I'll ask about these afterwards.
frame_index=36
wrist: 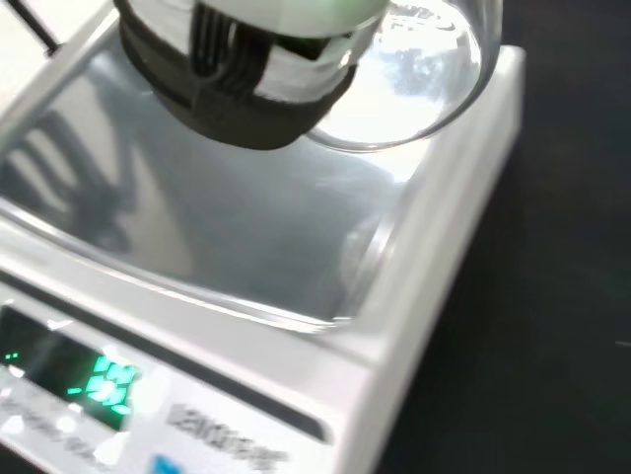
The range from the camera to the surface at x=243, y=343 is 21.0 cm.
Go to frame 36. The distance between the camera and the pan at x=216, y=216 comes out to 24.9 cm.
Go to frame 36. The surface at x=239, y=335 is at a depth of 21.2 cm.
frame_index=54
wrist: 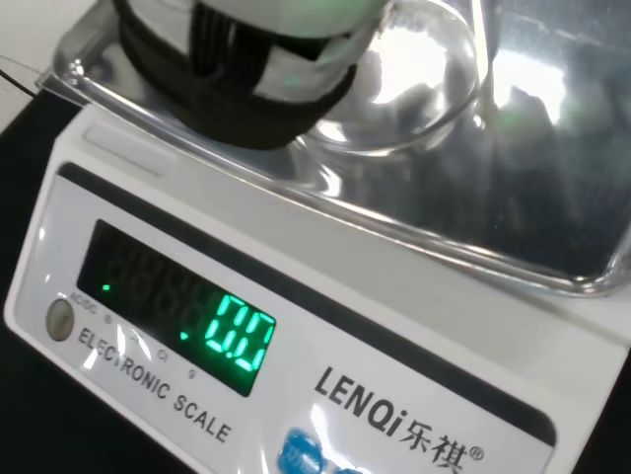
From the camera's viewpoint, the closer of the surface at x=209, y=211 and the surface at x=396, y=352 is the surface at x=396, y=352.
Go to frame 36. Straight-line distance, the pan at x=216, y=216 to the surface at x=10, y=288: 8.8 cm.
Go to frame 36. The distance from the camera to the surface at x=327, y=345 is 20.4 cm.
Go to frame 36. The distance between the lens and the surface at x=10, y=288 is 24.6 cm.
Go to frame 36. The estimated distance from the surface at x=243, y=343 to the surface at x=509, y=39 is 23.4 cm.
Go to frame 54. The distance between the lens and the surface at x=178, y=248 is 18.6 cm.
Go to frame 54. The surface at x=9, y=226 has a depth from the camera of 25.8 cm.
